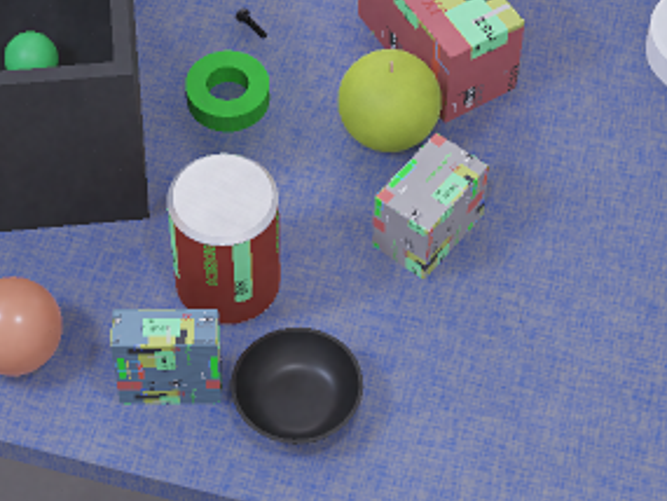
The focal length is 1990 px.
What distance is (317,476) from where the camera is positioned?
4.386 ft

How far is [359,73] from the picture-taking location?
144.0 cm

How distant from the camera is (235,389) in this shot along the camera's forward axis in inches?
52.90

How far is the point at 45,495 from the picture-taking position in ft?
6.894

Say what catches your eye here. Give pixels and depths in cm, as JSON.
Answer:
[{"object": "box", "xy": [167, 354], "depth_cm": 130.9}, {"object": "ball", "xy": [12, 326], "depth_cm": 132.6}]

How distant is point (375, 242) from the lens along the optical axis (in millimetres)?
1429

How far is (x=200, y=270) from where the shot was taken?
1342 mm

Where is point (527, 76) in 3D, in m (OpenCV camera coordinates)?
(0.149, -0.134, 1.522)

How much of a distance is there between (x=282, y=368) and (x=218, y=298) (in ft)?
0.215

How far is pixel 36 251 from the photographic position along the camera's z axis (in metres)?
1.432

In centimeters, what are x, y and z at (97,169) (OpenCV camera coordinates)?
(-16.4, -5.6, 139.0)

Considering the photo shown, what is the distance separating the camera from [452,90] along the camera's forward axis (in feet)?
4.808

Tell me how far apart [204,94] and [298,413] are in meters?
0.270
